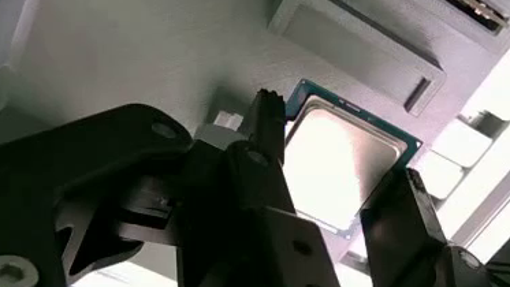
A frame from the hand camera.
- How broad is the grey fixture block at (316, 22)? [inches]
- 0.7 in
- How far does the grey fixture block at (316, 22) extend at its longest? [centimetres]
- 5.8 cm
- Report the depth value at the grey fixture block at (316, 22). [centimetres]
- 16.5 cm
